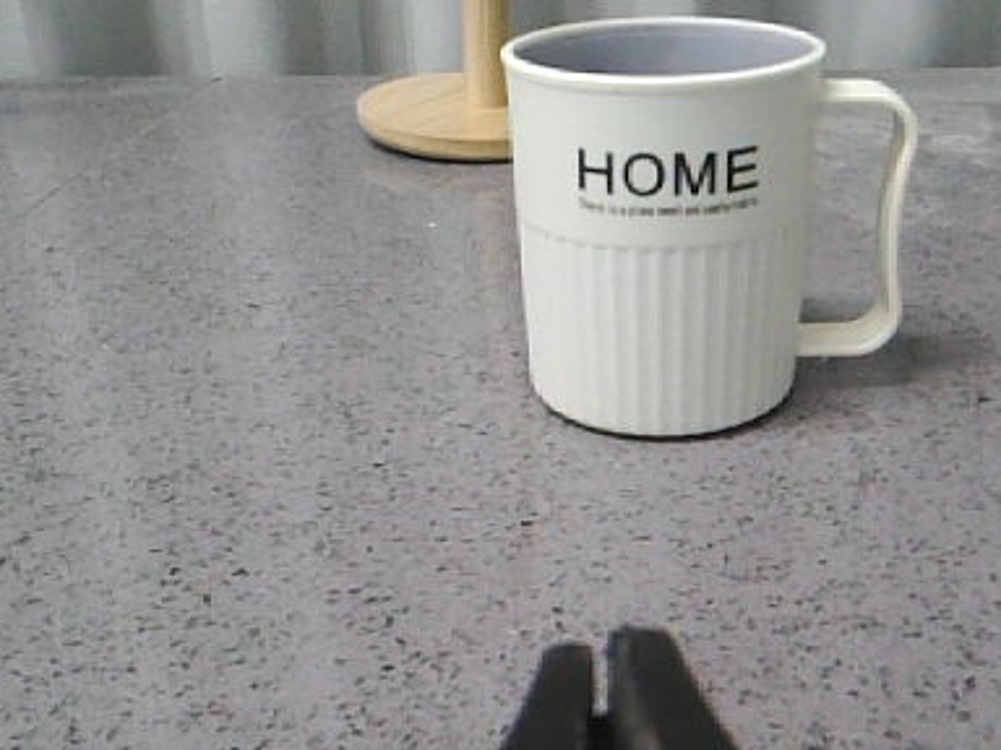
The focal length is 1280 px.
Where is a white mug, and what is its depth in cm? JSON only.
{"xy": [663, 131], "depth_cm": 30.2}
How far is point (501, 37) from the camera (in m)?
0.613
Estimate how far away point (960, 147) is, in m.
0.596
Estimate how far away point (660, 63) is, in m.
0.371
